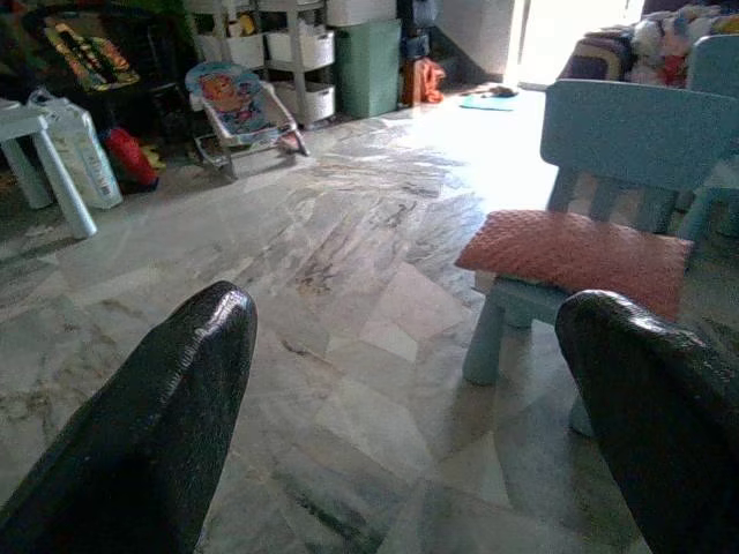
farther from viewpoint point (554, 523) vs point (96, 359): point (96, 359)
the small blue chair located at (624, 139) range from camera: 98.1 cm
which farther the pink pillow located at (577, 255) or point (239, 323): the pink pillow located at (577, 255)
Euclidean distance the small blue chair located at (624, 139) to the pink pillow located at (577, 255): 27.3 cm
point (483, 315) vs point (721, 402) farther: point (483, 315)
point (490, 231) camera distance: 105.6 cm
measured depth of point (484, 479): 93.9 cm
